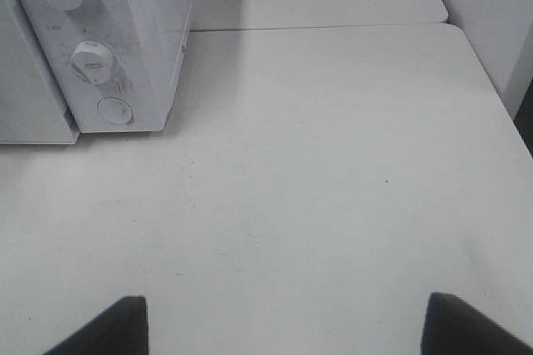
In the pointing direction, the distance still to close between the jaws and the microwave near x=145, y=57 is 37.8 cm.
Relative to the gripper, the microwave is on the left.
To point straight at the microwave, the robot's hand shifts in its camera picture up.
